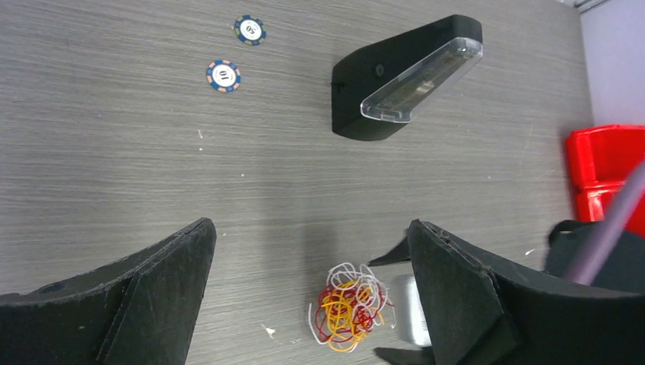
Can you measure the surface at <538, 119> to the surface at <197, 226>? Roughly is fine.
about 74 cm
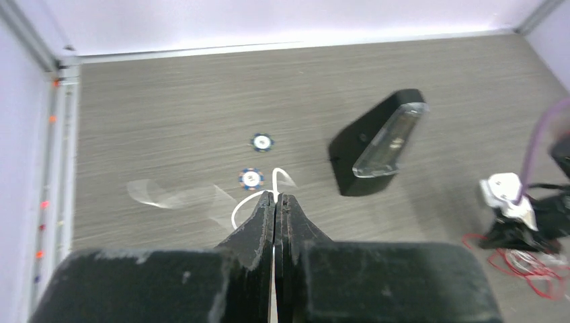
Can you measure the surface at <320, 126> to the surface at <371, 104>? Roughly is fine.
about 13 cm
